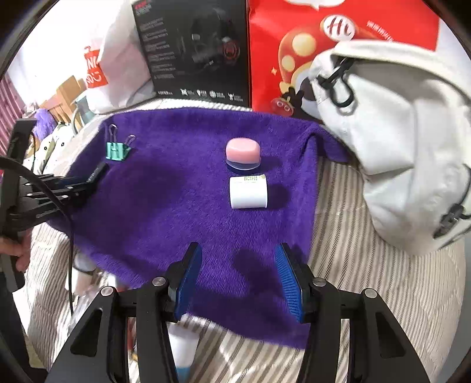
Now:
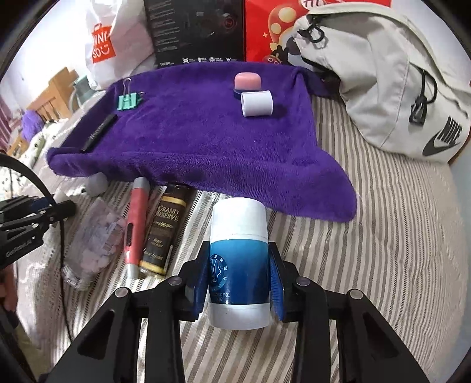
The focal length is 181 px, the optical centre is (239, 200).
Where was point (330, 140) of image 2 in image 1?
[332, 240]
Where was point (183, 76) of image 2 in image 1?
[175, 123]
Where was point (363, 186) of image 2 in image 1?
hidden
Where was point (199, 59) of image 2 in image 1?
[199, 92]
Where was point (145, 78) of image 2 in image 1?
[136, 119]
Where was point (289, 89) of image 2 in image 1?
[296, 159]
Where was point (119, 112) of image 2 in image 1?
[109, 162]
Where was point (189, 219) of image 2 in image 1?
hidden
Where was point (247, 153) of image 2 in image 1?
[228, 266]
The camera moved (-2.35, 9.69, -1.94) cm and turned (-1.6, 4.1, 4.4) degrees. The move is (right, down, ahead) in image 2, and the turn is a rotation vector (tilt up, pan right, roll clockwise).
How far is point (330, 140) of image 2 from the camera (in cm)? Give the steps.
Same point in image 1: (332, 240)
Lens distortion: too large to triangulate
Depth ≈ 18.0 cm
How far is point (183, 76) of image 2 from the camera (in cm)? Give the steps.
Same point in image 1: (175, 123)
Lens distortion: too large to triangulate
Depth ≈ 23.7 cm
